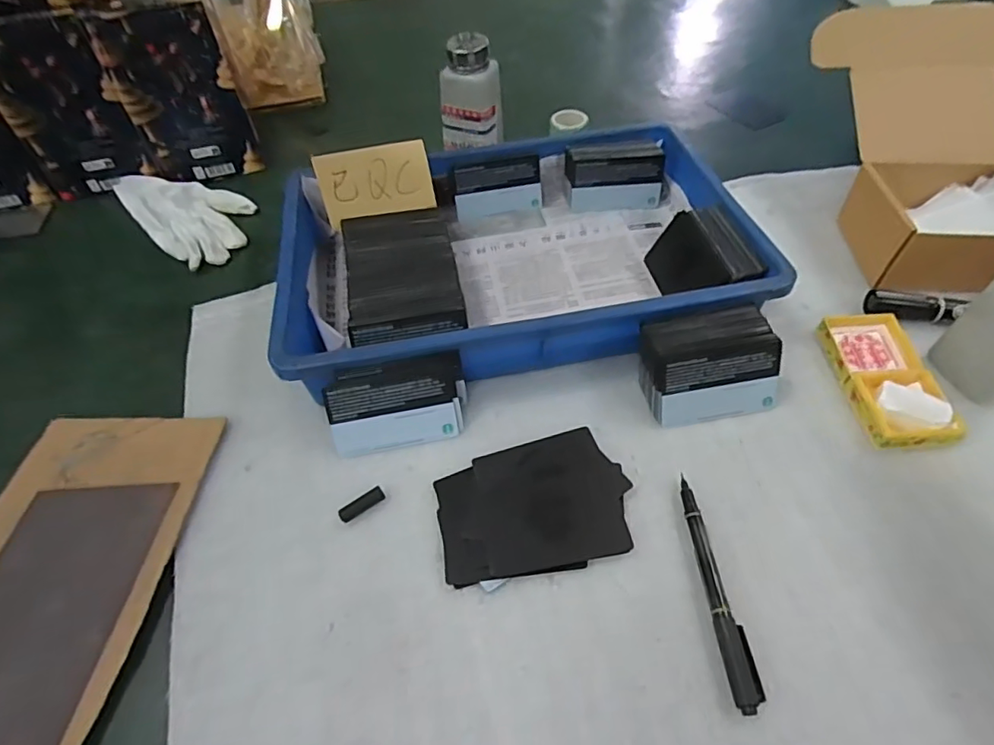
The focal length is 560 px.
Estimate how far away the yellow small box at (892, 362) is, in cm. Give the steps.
Edge pixels: (841, 315), (926, 446)
True size ≈ 11.1 cm
Size in the image = sqrt((926 - 841)^2 + (446 - 315)^2) = 156 px
Depth = focal length * true size / size in the image = 560 * 11.1 / 156 = 39.8 cm
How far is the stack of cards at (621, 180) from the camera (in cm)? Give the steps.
Edge pixels: (565, 176), (665, 176)
True size ≈ 9.4 cm
Size in the image = 665 - 565 = 100 px
Depth = focal length * true size / size in the image = 560 * 9.4 / 100 = 52.6 cm
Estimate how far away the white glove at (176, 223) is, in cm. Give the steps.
Edge pixels: (117, 181), (254, 214)
True size ≈ 14.4 cm
Size in the image = sqrt((254 - 117)^2 + (214 - 181)^2) = 141 px
Depth = focal length * true size / size in the image = 560 * 14.4 / 141 = 57.2 cm
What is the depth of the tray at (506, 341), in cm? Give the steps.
Edge pixels: (267, 345), (793, 268)
True size ≈ 44.6 cm
Size in the image = sqrt((793 - 267)^2 + (345 - 268)^2) = 532 px
Depth = focal length * true size / size in the image = 560 * 44.6 / 532 = 46.9 cm
